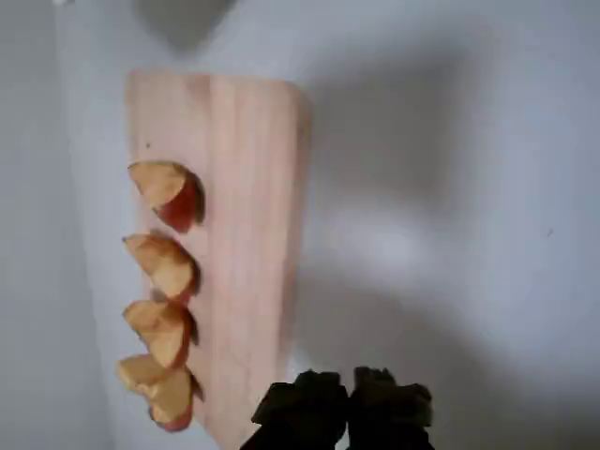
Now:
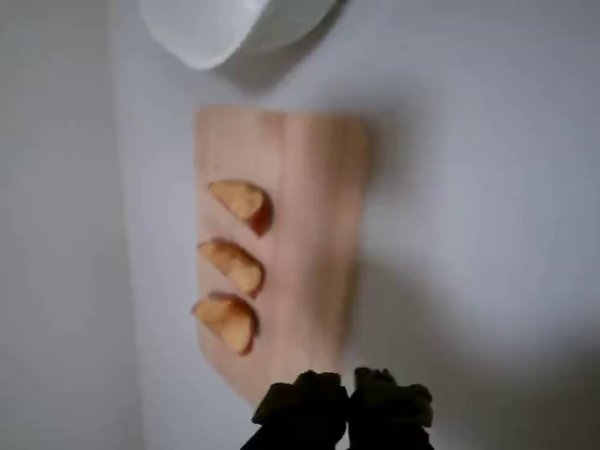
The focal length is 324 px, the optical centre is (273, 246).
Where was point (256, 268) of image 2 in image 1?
[188, 267]
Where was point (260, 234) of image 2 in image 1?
[185, 226]
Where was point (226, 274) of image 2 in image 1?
[150, 273]
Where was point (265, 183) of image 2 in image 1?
[195, 163]
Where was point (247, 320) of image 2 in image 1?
[180, 326]
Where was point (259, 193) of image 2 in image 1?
[183, 176]
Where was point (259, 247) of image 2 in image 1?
[190, 241]
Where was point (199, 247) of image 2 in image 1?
[125, 240]
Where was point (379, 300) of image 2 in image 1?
[320, 308]
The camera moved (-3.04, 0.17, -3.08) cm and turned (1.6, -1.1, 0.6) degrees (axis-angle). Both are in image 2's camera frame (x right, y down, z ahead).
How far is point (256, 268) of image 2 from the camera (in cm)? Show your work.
In image 1: (188, 267)
Lens distortion: small
Without the rotation = (188, 267) rotated by (-1.6, 1.1, -0.6) degrees = (195, 277)
Disparity in x = 195 − 256 = -61 px
Pixels from centre = 195 − 273 = -78 px
Depth = (focal length × move right − pixels from centre × move ahead) ÷ disparity = (324 × (-3.04) − (-78) × (-3.08)) ÷ (-61) = (-984.96 − 240.24) ÷ (-61) = -1225.2 ÷ (-61) = 20.1 cm
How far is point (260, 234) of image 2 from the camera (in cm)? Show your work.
In image 1: (185, 226)
Lens distortion: small
Without the rotation = (185, 226) rotated by (-1.6, 1.1, -0.6) degrees = (192, 236)
Disparity in x = 192 − 260 = -68 px
Pixels from centre = 192 − 273 = -81 px
Depth = (focal length × move right − pixels from centre × move ahead) ÷ disparity = (324 × (-3.04) − (-81) × (-3.08)) ÷ (-68) = (-984.96 − 249.48) ÷ (-68) = -1234.44 ÷ (-68) = 18.2 cm
